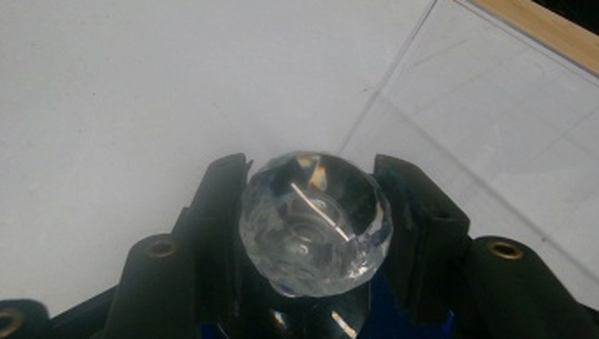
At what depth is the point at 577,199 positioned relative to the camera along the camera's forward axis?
0.664 ft

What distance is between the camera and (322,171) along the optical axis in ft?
0.288

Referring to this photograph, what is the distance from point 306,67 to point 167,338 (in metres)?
0.208

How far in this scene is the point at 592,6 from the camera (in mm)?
1506

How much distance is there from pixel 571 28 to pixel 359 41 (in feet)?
0.708

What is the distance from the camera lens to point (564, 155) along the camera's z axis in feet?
0.726

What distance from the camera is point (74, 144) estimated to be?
18.0 centimetres

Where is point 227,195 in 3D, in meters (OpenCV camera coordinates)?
(-0.016, 0.006, 0.084)

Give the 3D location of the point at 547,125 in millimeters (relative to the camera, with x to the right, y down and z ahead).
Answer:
(147, -26, 235)

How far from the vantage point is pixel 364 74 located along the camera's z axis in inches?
9.54

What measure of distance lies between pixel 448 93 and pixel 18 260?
0.240 m

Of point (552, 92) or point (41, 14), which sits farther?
point (552, 92)

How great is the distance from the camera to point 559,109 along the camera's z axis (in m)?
0.246

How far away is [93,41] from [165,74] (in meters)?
0.055

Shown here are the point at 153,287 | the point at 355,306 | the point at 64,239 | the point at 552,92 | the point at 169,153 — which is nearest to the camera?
the point at 153,287

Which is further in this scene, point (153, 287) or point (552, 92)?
point (552, 92)

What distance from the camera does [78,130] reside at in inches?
7.28
